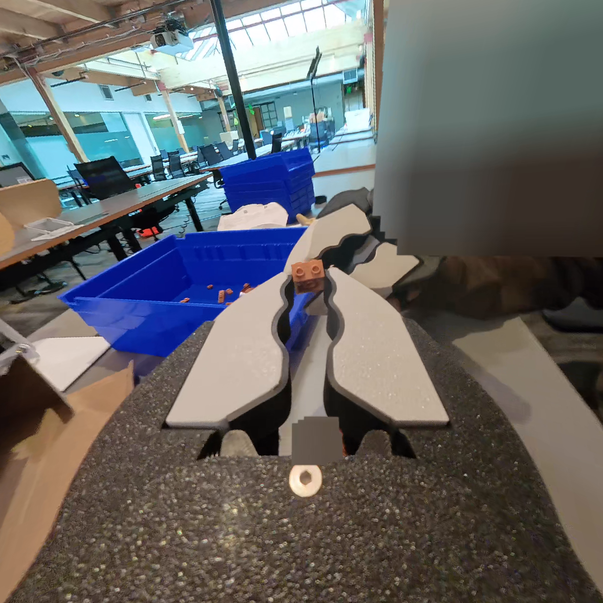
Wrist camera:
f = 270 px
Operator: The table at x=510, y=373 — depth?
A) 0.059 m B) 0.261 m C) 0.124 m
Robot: B)
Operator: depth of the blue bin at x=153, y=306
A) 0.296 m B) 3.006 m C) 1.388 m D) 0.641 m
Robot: A)
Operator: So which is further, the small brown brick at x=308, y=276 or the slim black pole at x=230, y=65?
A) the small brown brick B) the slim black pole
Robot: B)
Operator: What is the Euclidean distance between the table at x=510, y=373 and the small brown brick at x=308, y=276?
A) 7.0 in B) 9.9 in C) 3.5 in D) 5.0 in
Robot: B)
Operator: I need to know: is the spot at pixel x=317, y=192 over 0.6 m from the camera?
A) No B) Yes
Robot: B)
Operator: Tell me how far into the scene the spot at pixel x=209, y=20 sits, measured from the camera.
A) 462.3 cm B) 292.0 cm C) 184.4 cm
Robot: A)
